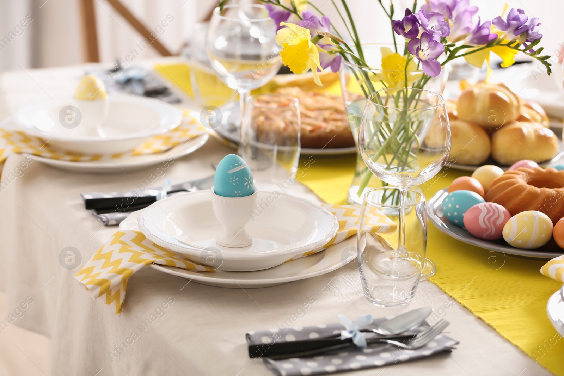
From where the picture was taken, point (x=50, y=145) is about 1192 millimetres away.
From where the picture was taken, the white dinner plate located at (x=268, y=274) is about 883 millimetres away.
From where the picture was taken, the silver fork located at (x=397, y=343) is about 802 millimetres away.
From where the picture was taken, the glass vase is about 1024 millimetres away.
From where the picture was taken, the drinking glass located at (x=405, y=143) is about 990 millimetres away.
